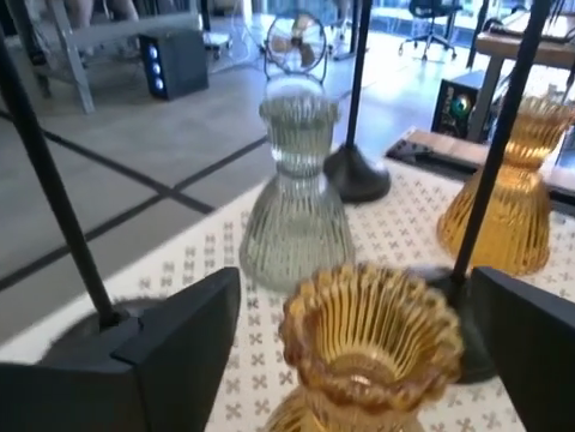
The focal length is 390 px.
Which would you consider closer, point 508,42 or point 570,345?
point 570,345

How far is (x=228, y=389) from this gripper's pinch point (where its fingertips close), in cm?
9.2

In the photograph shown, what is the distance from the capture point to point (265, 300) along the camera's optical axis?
0.21 metres

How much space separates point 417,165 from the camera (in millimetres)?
622

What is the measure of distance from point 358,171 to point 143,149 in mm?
2439

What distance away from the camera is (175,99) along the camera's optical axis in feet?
10.61

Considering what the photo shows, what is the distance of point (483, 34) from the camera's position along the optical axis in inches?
63.05

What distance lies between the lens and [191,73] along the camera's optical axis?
326.0cm

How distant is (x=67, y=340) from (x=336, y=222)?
135 millimetres

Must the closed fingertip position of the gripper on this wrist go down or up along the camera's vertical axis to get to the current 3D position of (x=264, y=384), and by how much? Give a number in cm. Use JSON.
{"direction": "down", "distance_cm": 5.3}

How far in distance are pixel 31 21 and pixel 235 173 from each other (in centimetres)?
210.2

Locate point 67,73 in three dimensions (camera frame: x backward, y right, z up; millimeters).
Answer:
(-3083, -1652, 1073)

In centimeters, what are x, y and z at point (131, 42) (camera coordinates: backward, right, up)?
(-340.3, -131.0, 146.2)

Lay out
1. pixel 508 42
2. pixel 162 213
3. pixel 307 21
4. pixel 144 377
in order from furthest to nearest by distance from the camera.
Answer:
pixel 307 21, pixel 162 213, pixel 508 42, pixel 144 377

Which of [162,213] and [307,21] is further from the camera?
[307,21]

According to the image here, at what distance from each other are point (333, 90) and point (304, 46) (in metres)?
0.51

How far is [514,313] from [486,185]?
0.255 feet

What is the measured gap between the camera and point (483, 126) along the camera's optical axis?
5.564ft

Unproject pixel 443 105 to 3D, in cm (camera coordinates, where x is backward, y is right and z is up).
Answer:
(-224.0, 93.3, 66.1)

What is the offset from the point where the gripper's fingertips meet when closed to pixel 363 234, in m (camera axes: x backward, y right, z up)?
(-0.143, 0.030, 0.008)

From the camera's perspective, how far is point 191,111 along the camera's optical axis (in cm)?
301.4

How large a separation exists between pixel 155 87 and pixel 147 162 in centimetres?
113.8

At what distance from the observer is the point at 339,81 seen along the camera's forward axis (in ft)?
11.62

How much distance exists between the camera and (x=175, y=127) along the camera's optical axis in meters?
2.77

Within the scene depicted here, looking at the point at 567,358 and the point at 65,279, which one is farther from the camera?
the point at 65,279

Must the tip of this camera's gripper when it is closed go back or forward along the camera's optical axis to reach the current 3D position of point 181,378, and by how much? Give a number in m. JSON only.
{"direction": "back", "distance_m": 0.033}

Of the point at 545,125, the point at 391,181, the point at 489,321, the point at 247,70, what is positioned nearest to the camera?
the point at 489,321
